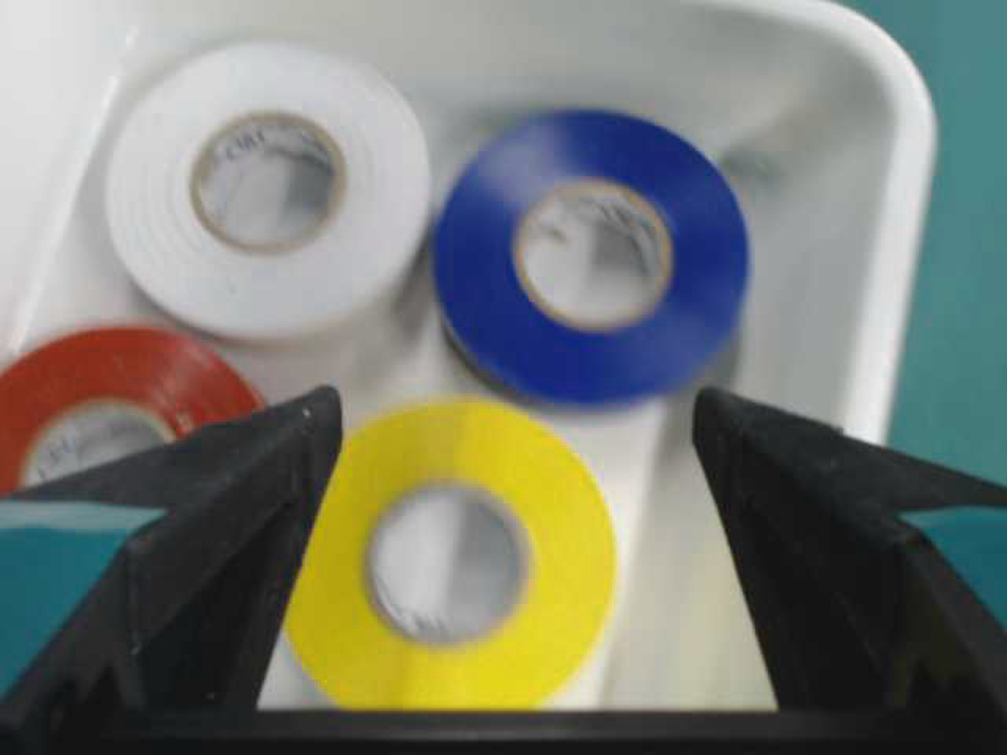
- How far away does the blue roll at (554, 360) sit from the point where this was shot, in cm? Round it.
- Maybe 23 centimeters.
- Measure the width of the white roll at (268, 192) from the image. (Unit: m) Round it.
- 0.08 meters wide.
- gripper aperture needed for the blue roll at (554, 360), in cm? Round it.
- 7 centimeters or so.
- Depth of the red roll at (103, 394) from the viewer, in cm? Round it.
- The camera is 22 centimeters from the red roll at (103, 394).
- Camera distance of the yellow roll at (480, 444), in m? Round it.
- Its depth is about 0.22 meters.
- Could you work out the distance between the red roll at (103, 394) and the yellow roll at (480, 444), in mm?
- Around 85 millimeters, point to point.
